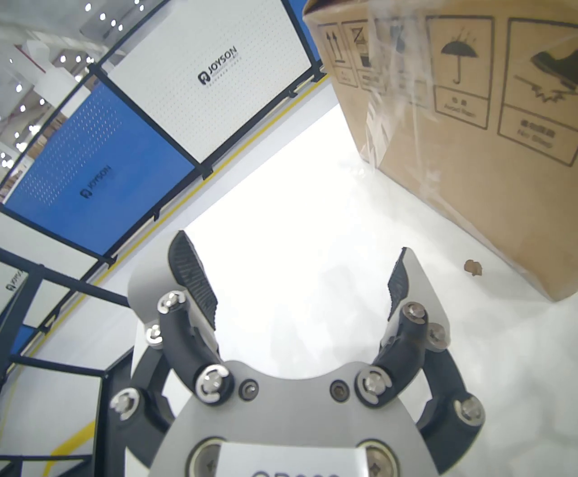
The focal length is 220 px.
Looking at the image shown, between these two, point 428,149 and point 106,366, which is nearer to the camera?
point 428,149

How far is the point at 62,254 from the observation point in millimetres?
2082

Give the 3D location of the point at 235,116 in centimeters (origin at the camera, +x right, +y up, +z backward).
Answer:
(-57.3, 119.0, -206.4)

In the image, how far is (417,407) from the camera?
0.133 m

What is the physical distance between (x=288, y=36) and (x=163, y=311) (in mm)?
2566

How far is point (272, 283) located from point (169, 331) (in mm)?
187

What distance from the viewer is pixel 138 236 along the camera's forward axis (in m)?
2.318

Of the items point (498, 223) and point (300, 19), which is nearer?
point (498, 223)

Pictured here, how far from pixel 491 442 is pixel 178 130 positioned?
7.978 feet

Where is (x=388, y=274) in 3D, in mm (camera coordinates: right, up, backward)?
(83, -32, -190)

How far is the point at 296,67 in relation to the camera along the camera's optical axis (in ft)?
6.693

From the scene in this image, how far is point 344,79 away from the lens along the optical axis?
0.590 ft

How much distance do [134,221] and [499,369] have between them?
2.797 meters

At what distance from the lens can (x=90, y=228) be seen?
2.068 metres

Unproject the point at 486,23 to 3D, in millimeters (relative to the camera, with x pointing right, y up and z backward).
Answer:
(65, 73, -62)

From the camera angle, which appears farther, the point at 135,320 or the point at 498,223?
the point at 135,320

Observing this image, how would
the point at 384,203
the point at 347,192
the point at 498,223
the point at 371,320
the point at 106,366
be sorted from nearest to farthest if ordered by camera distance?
1. the point at 498,223
2. the point at 371,320
3. the point at 384,203
4. the point at 347,192
5. the point at 106,366

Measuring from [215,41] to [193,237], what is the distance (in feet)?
6.834

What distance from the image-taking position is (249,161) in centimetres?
188.9

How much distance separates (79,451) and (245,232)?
6.278 feet

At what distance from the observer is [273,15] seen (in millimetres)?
1713

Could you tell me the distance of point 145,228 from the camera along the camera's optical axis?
2.330 metres

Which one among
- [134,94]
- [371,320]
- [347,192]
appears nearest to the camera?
[371,320]
